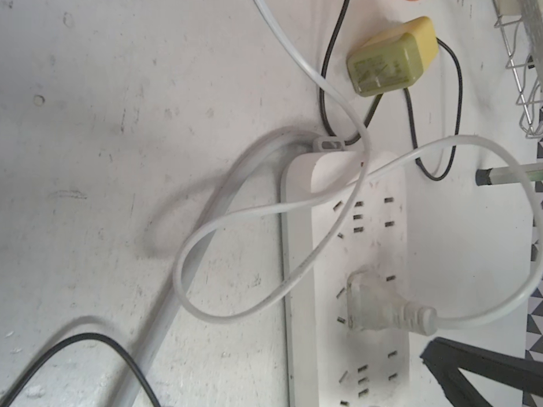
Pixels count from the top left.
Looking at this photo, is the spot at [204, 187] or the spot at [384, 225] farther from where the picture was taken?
the spot at [384, 225]
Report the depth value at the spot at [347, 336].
21cm
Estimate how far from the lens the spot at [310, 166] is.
20cm
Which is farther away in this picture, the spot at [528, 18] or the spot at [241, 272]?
the spot at [528, 18]
